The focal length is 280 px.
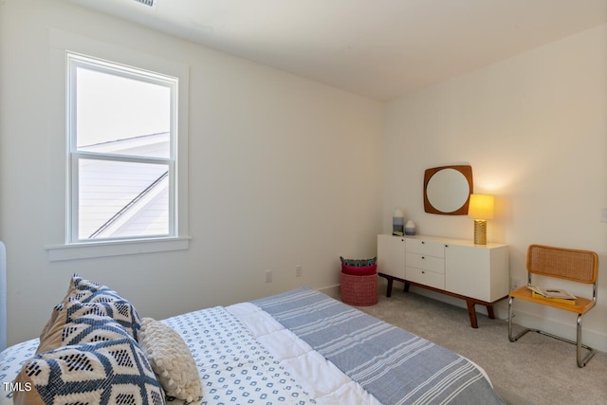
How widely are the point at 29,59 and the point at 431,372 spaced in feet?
9.98

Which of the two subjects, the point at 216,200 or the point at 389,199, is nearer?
the point at 216,200

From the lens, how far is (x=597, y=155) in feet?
7.59

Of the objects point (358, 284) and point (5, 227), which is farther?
point (358, 284)

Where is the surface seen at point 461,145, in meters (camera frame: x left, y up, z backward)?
(-1.79, 0.65, -3.21)

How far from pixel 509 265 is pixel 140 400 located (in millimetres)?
3216

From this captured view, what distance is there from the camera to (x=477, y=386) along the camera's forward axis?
117 centimetres

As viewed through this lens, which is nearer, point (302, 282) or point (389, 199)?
point (302, 282)

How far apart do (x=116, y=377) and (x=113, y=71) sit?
238 cm

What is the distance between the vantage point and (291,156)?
318cm

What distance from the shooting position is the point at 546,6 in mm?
2047

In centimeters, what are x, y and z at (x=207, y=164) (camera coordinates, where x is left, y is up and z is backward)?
(90, 35, -264)

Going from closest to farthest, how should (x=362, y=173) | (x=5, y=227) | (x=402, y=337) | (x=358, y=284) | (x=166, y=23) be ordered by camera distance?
1. (x=402, y=337)
2. (x=5, y=227)
3. (x=166, y=23)
4. (x=358, y=284)
5. (x=362, y=173)

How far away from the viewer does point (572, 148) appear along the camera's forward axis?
2439 mm

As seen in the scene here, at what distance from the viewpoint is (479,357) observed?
7.18ft

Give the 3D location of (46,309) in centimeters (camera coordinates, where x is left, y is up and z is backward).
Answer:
(184, -77, -202)

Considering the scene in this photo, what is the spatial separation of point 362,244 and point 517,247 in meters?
1.68

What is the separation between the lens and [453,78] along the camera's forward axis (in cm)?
325

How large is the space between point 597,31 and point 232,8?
2932 millimetres

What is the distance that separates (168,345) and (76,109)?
2.03 m

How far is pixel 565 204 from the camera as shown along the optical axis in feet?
8.11

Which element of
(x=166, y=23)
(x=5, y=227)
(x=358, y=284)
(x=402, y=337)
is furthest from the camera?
(x=358, y=284)

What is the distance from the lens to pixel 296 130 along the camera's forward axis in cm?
321
